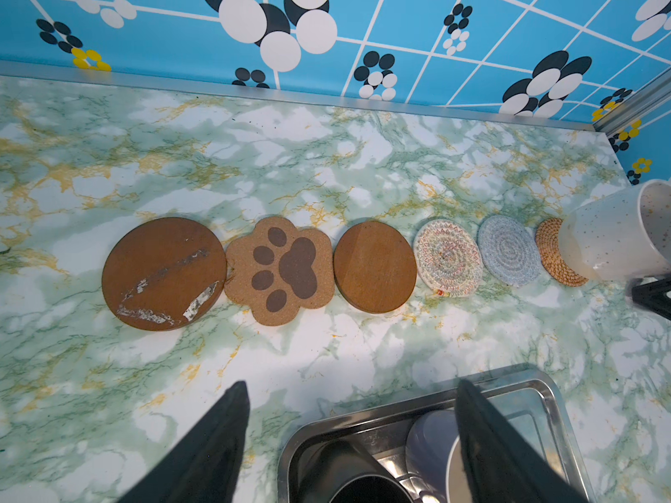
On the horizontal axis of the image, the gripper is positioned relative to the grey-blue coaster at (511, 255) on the left.
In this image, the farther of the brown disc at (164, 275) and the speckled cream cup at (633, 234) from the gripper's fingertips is the speckled cream cup.
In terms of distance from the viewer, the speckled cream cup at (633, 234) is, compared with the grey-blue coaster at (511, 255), closer.
